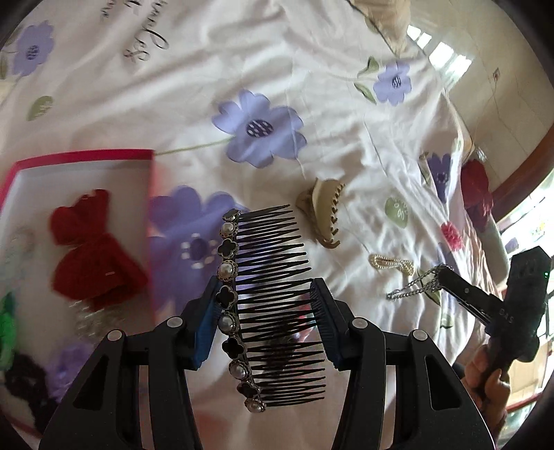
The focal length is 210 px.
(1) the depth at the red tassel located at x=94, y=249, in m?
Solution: It's about 0.128 meters away.
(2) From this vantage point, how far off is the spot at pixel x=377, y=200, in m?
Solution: Somewhere near 0.348 meters.
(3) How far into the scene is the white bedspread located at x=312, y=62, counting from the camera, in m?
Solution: Estimated at 0.366 meters.
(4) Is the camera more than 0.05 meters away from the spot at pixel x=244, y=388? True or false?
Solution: True.
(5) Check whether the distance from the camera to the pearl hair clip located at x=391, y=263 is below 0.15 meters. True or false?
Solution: False.
